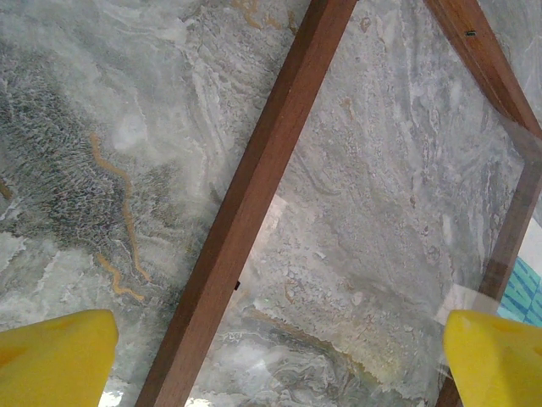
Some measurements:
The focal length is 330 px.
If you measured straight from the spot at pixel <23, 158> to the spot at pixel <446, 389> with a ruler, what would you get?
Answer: 40.2 cm
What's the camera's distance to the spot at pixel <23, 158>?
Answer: 11.0 cm
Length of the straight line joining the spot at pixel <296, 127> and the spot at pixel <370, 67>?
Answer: 7.4 cm
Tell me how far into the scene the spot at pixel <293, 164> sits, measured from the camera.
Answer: 17.6 cm
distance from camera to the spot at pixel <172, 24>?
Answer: 12.9 cm
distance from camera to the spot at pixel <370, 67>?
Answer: 19.5 cm
